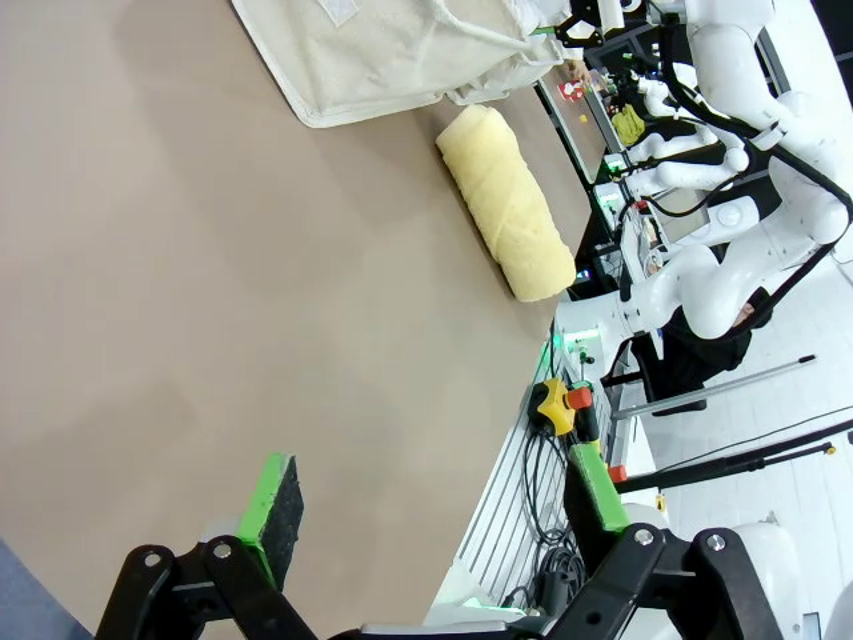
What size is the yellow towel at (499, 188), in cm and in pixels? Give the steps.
Physical size ≈ 21.8 cm
Edges: (462, 113), (553, 295)
Apparent size = √((553 - 462)² + (295 - 113)²) = 203 px
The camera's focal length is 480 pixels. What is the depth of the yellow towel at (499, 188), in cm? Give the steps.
Distance = focal length · physical size / apparent size = 480 · 21.8 / 203 = 51.5 cm
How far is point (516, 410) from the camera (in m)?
0.480
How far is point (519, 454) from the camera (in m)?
0.765
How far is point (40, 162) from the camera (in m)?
0.169
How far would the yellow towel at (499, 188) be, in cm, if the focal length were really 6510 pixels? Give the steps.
Distance = focal length · physical size / apparent size = 6510 · 21.8 / 203 = 699.1 cm
